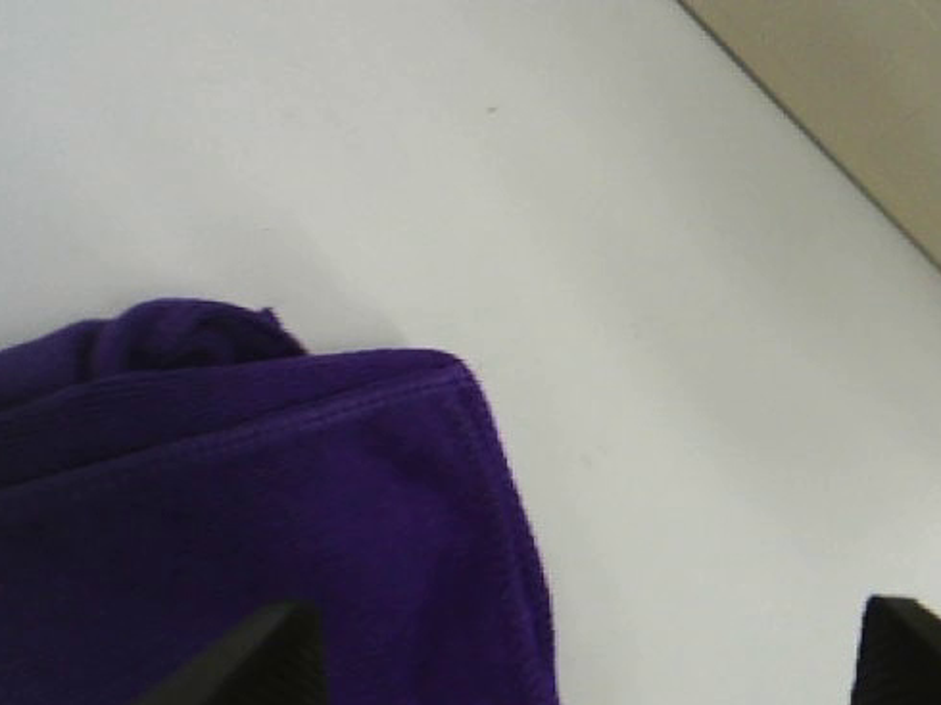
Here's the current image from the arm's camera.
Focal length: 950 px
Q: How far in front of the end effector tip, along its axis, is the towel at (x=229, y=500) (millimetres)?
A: 102 mm
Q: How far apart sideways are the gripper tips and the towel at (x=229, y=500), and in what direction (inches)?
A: 3.3 in left
